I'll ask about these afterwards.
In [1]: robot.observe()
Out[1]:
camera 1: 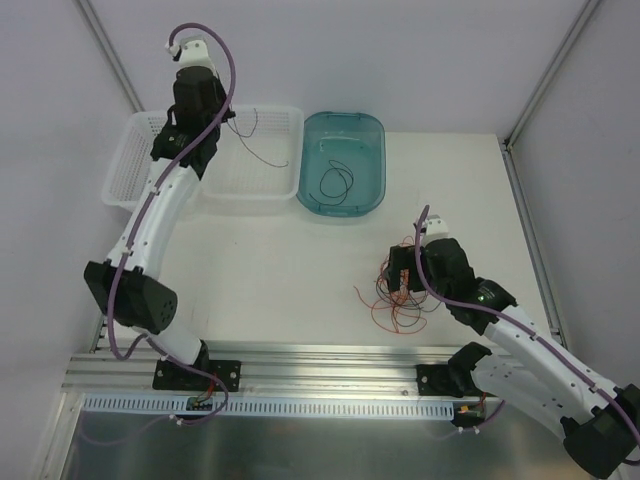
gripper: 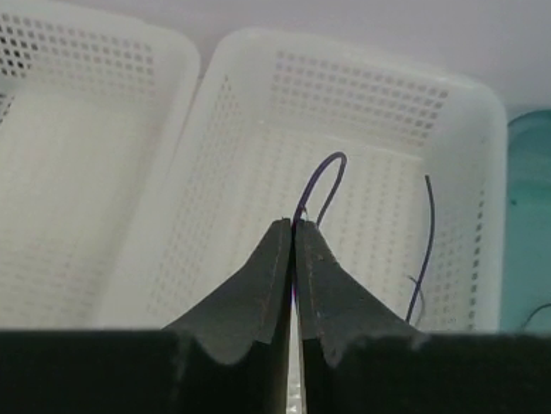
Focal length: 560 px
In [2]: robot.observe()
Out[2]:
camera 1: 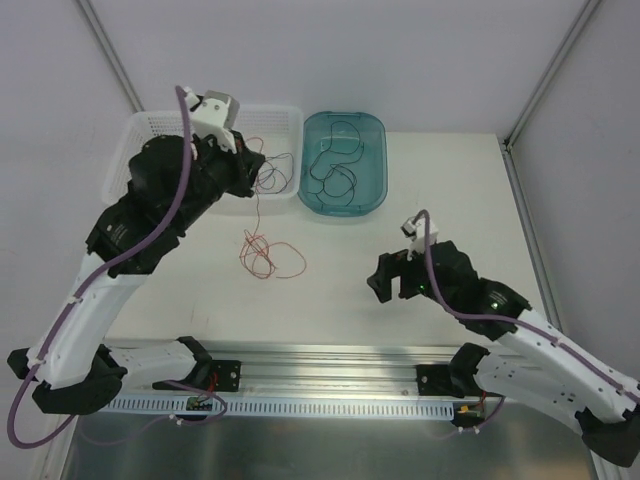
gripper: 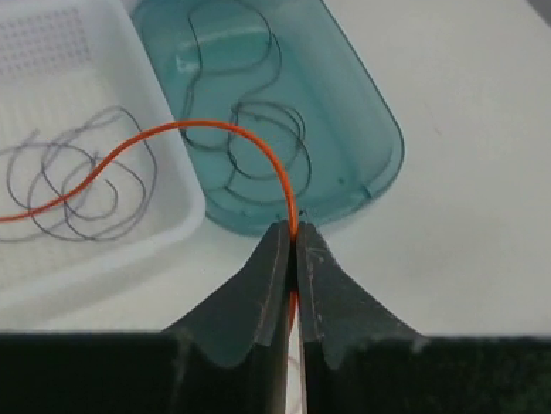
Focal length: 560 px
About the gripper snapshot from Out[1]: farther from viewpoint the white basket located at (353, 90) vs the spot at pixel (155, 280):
The white basket located at (353, 90).
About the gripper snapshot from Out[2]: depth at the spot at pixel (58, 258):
23.9 inches.
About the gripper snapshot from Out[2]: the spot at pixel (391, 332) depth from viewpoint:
3.0 inches.
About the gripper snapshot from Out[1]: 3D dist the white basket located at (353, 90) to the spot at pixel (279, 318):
17.9 inches.
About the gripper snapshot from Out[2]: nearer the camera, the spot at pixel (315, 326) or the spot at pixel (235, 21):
The spot at pixel (315, 326).
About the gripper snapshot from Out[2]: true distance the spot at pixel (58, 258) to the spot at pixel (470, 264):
18.3 inches.
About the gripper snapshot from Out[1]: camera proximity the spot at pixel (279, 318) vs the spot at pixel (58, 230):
The spot at pixel (279, 318).
